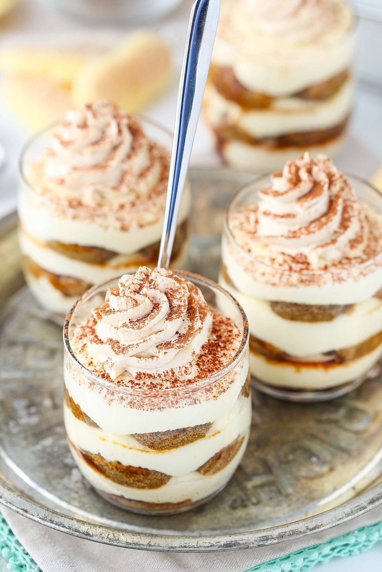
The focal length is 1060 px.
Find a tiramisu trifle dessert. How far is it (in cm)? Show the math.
Location: (157, 390)
Opposite edges: (157, 268), (159, 512)
Size in the image = sqrt((159 - 157)**2 + (512 - 268)**2) = 244 px
Physical size ~ 9.1 cm
Distance from the camera = focal length * physical size / size in the image = 1060 * 9.1 / 244 = 39.5 cm
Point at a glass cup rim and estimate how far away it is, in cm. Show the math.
Location: (169, 391)
Opposite edges: (64, 348), (248, 336)
Size in the image = sqrt((248 - 64)**2 + (348 - 336)**2) = 184 px
Physical size ~ 6.8 cm
Distance from the camera = focal length * physical size / size in the image = 1060 * 6.8 / 184 = 39.2 cm
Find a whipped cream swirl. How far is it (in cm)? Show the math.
Location: (101, 156)
Opposite edges: (46, 150), (166, 160)
Size in the image = sqrt((166 - 46)**2 + (160 - 150)**2) = 120 px
Physical size ~ 5.7 cm
Distance from the camera = focal length * physical size / size in the image = 1060 * 5.7 / 120 = 50.4 cm
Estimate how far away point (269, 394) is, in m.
0.489
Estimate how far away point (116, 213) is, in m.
0.479
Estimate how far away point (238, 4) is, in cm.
62.0
